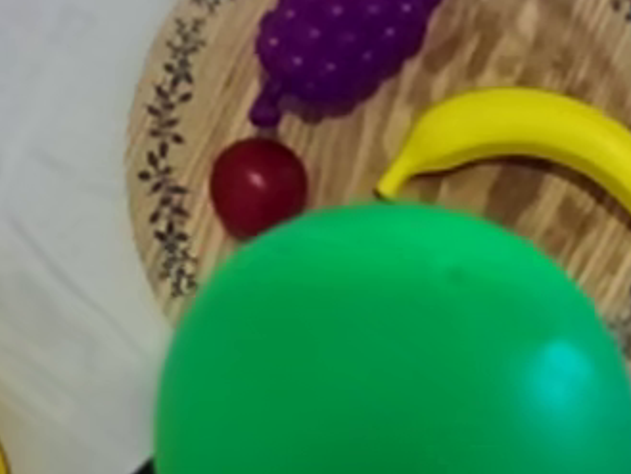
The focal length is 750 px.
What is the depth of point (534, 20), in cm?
39.6
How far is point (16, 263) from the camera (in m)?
0.434
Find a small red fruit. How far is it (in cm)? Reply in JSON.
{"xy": [261, 175], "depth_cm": 37.0}
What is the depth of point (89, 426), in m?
0.428
